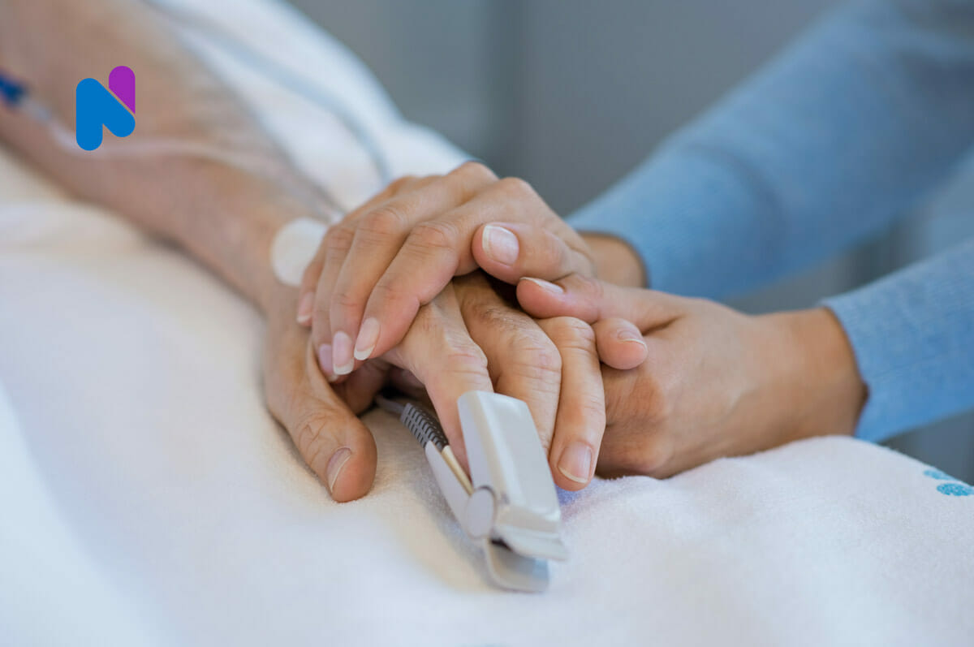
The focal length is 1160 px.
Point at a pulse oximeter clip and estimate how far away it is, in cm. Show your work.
Location: (495, 485)
Endpoints: (458, 398), (545, 588)
Size in the image = √((545 - 458)² + (588 - 398)²) = 209 px
Actual size ≈ 5.3 cm
Depth = focal length × actual size / size in the image = 1160 × 5.3 / 209 = 29.4 cm
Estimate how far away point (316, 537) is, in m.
0.307
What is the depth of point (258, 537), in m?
0.308
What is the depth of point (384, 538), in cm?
30.8
